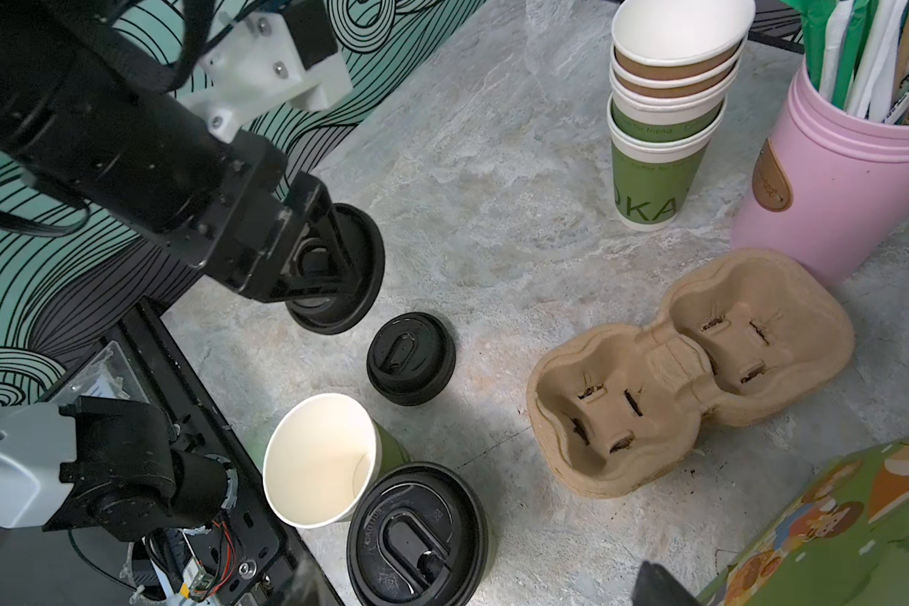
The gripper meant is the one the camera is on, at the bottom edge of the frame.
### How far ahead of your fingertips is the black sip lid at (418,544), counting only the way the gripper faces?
10.4 cm.

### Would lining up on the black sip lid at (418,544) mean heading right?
No.

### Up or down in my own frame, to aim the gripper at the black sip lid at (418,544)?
Down.

